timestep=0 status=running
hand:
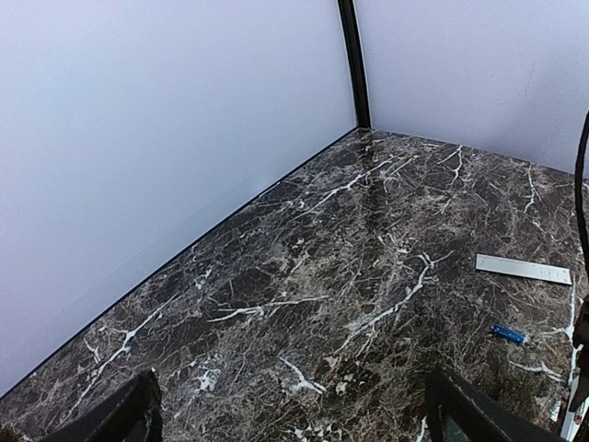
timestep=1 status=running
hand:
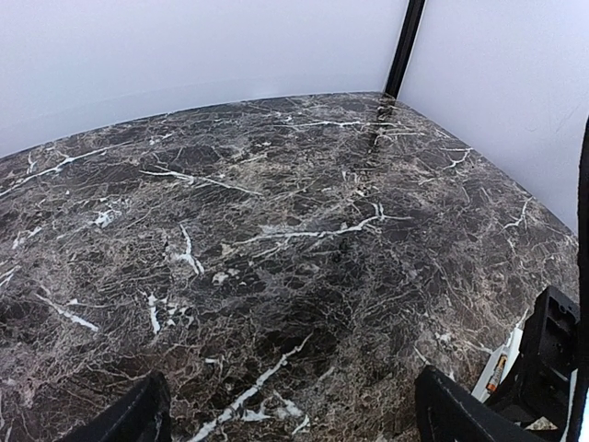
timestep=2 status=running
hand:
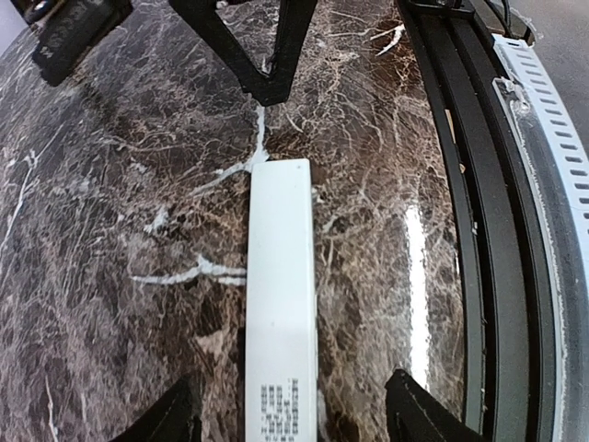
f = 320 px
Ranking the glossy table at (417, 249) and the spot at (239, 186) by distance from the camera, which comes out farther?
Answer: The spot at (239, 186) sits farther back.
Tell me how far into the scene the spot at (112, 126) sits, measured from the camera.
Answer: Approximately 22.0 cm.
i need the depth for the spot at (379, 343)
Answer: Estimated at 13.7 cm.
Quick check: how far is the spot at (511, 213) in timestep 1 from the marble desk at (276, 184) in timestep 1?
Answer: My estimate is 39.8 cm.
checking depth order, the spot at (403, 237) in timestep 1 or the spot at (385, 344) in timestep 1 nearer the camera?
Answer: The spot at (385, 344) in timestep 1, it seems.
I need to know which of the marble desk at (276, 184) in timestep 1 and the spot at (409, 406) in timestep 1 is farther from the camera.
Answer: The marble desk at (276, 184) in timestep 1 is farther.
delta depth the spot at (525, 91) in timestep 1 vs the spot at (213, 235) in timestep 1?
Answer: Roughly 18.4 cm farther from the camera.
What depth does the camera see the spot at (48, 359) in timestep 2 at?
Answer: About 15.1 cm from the camera.
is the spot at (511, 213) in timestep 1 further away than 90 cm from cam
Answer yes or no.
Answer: no
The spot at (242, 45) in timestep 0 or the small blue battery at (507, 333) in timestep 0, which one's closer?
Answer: Going with the small blue battery at (507, 333) in timestep 0.
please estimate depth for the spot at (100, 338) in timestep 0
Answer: I'd say 42.2 cm.
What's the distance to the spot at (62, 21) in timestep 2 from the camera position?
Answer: Maybe 9.1 cm.
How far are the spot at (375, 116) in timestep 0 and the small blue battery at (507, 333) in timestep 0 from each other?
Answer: approx 74.4 cm
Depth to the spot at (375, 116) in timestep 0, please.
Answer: I'd estimate 88.3 cm.
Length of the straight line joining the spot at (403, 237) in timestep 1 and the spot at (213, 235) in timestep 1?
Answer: It's about 22.0 cm.
